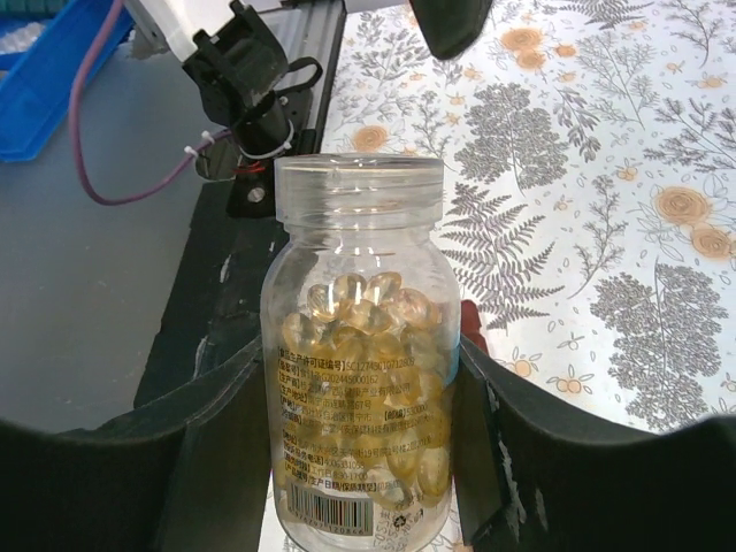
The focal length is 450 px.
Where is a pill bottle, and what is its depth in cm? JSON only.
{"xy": [361, 296], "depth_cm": 9.5}
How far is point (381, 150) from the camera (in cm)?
48.3
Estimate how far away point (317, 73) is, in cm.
54.8
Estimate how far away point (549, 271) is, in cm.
37.0
